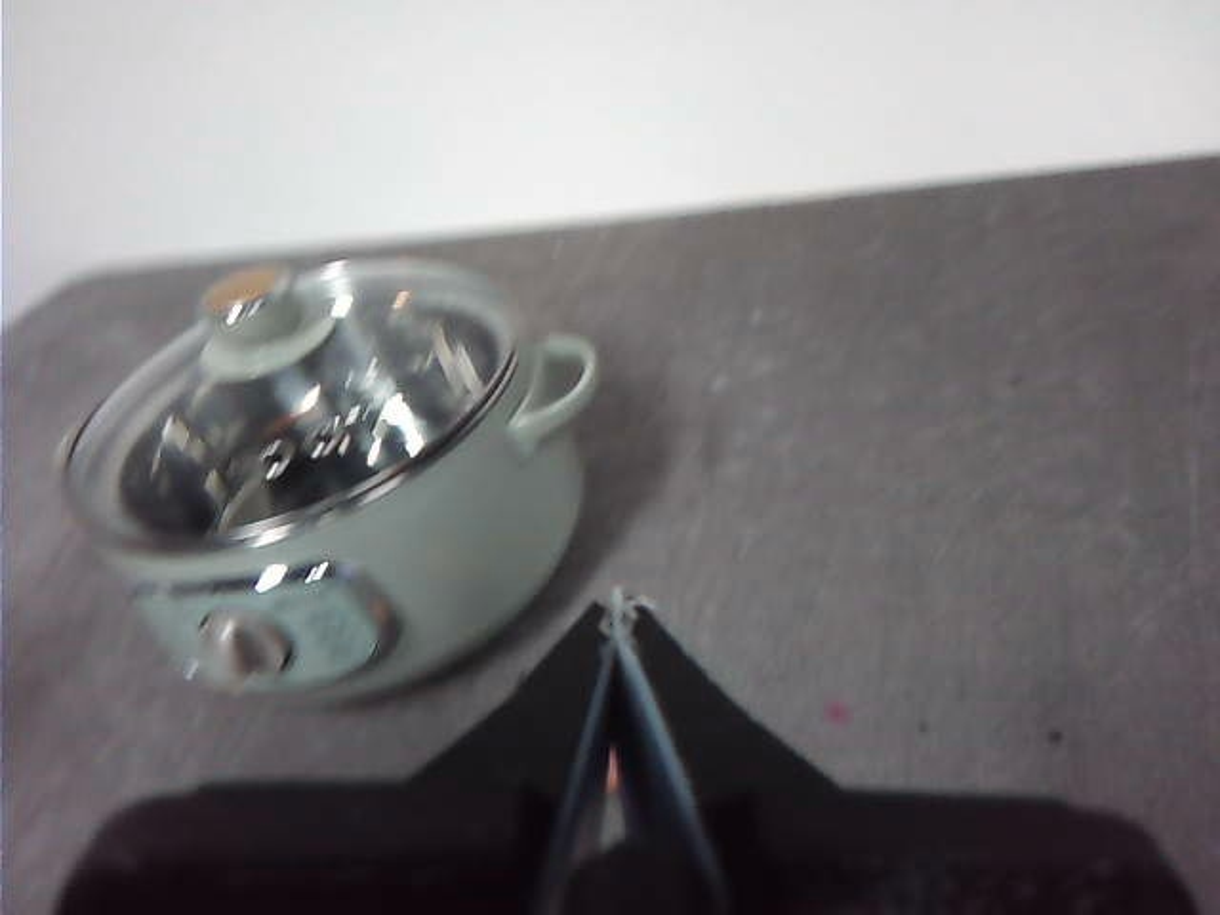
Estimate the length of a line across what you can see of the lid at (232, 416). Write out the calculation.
Physical span: about 23.1 cm
Opposite edges: (69, 491), (497, 295)
Span in pixels = sqrt((497 - 69)^2 + (491 - 295)^2) = 471 px
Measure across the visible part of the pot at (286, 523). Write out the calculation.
Physical span: about 23.6 cm
Opposite edges: (171, 652), (504, 301)
Span in pixels = sqrt((504 - 171)^2 + (652 - 301)^2) = 484 px
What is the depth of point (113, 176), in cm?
93.5
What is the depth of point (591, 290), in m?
0.722
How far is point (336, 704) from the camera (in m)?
0.455
